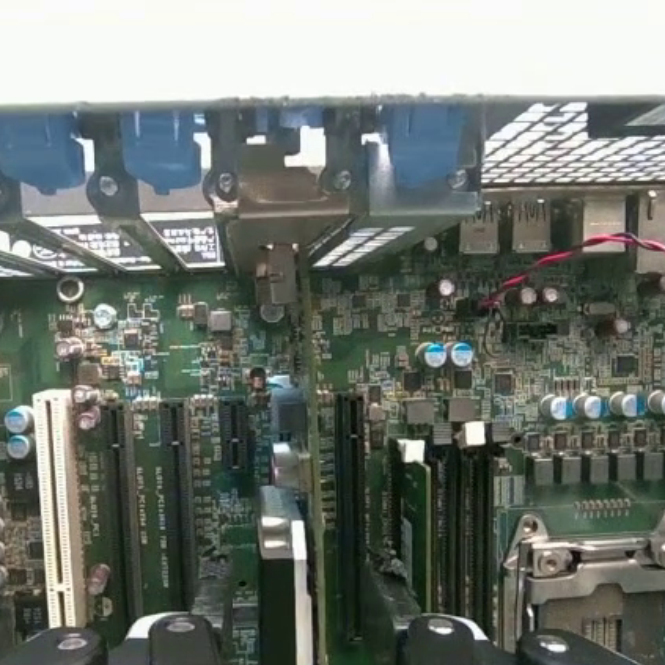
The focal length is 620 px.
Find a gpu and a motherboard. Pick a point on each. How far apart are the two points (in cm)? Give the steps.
Gpu: pixel (286, 628), depth ≈ 14.8 cm
Motherboard: pixel (522, 345), depth ≈ 22.3 cm
Gap in the image plane ≈ 11.4 cm
Depth gap = 22.3 - 14.8 = 7.5 cm
Distance = √(gap in the image plane² + depth gap²) = √(11.4² + 7.5²) = 13.6 cm
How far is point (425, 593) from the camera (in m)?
0.200
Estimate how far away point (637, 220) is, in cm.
19.2
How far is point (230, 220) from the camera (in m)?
0.112
